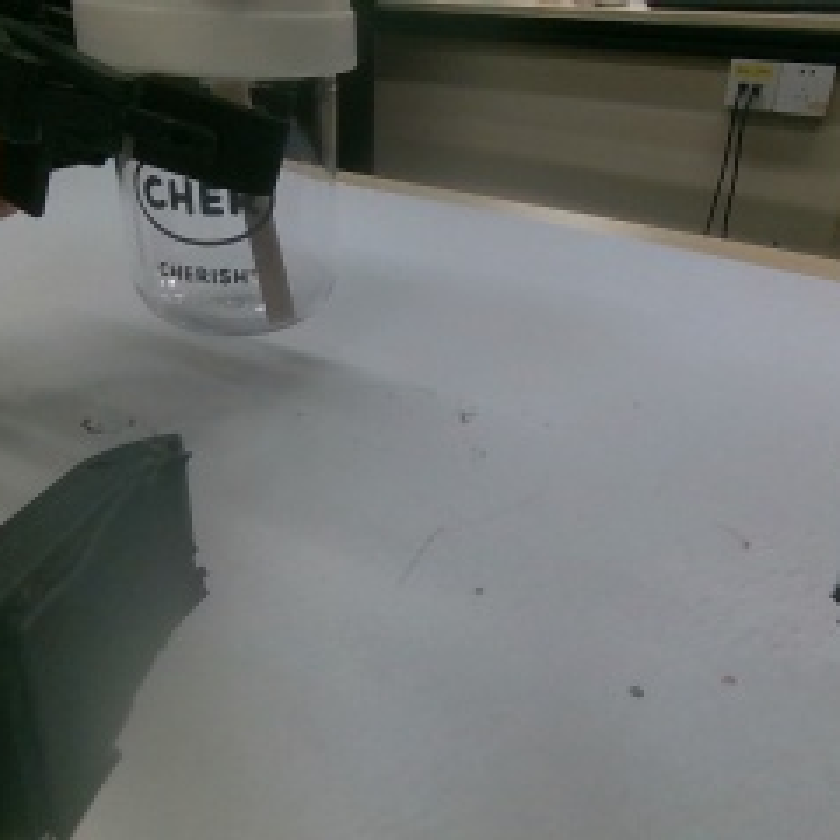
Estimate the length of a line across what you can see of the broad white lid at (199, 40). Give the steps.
Physical span ≈ 8.1 cm
Opposite edges: (78, 40), (355, 40)
Span in pixels = 355 - 78 = 277 px
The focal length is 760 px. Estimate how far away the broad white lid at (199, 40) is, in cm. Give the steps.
Depth = focal length * physical span / span in pixels = 760 * 8.1 / 277 = 22.2 cm
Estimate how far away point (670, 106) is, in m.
1.424
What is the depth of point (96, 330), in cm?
33.1
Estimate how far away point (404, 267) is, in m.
0.396
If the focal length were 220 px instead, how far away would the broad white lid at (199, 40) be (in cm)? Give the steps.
Depth = focal length * physical span / span in pixels = 220 * 8.1 / 277 = 6.4 cm
